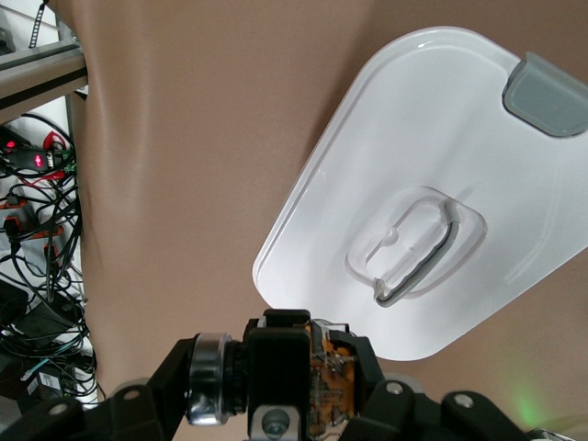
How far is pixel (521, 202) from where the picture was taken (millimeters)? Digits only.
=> 279
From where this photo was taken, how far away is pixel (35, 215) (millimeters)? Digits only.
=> 621
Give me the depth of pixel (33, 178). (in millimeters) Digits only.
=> 569
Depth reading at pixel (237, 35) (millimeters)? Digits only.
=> 388
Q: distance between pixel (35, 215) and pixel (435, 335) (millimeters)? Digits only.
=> 670
